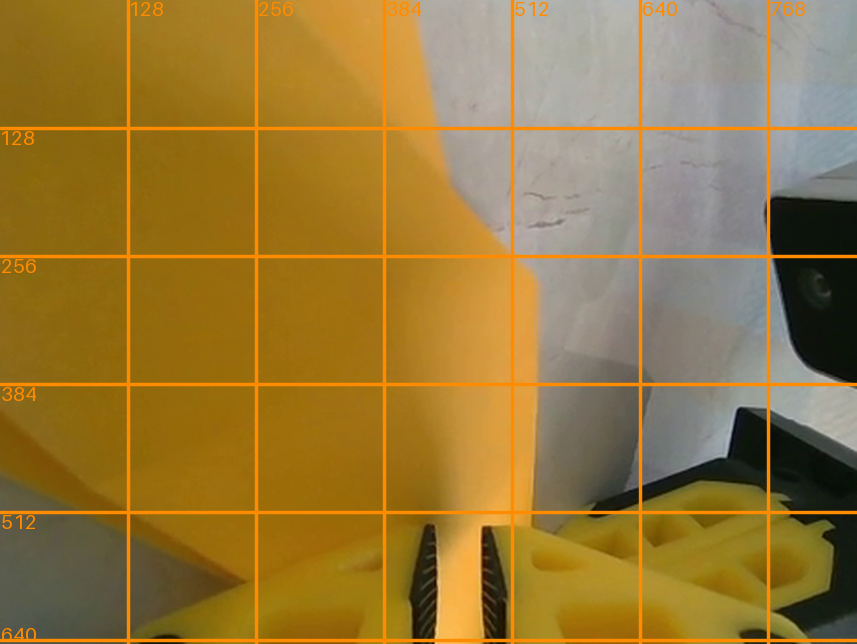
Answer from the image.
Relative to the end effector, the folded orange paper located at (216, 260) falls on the left.
